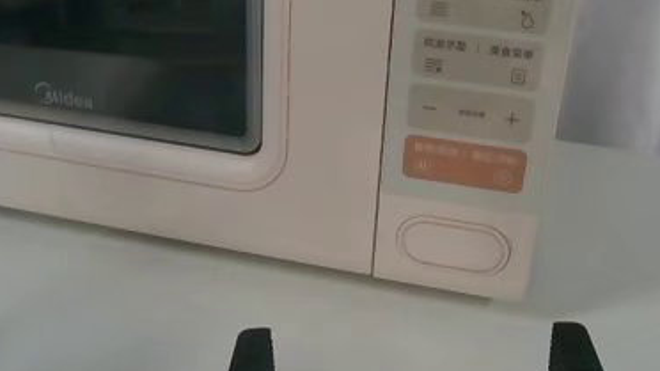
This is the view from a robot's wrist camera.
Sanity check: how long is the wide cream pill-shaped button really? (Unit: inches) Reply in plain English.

Measured along its longest side, the wide cream pill-shaped button is about 2.2 in.

